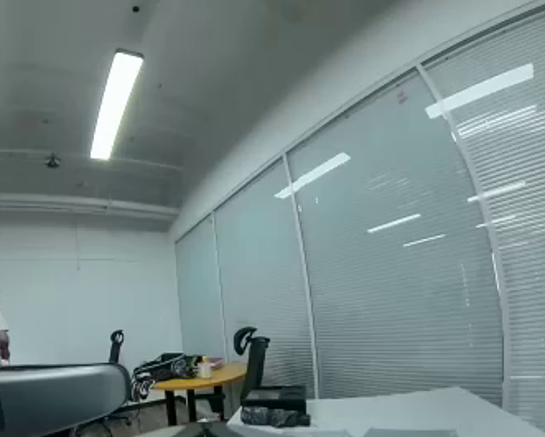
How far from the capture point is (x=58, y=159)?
1963 mm

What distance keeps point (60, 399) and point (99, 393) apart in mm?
18

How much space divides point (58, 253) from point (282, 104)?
2.919 meters

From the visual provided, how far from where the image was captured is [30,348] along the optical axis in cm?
164.6

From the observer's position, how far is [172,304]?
3033 mm

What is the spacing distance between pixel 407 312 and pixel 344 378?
0.558 meters

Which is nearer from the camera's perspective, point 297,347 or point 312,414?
point 312,414

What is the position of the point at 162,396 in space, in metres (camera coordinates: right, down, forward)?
(-1.392, 2.290, 2.471)

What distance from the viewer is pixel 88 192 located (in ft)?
9.151

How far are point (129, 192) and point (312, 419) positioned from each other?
345.7 centimetres

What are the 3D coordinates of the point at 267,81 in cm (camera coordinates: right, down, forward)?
(-0.6, -126.5, 234.5)

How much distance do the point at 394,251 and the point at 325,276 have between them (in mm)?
465

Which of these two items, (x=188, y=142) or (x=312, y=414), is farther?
(x=188, y=142)

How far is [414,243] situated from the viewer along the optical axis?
4.198 ft

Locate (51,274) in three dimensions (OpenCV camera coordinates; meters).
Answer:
(-2.563, 0.496, 2.174)

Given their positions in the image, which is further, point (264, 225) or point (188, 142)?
point (188, 142)

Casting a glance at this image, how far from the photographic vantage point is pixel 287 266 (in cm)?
185.5

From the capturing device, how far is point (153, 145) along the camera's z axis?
3235mm

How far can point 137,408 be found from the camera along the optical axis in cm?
221.0

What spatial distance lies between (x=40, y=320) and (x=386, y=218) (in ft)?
11.125

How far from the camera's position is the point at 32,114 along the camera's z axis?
2.075 meters

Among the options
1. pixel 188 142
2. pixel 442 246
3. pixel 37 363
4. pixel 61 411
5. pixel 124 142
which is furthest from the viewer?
pixel 188 142

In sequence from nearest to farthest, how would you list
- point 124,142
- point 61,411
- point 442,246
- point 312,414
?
point 61,411, point 312,414, point 442,246, point 124,142
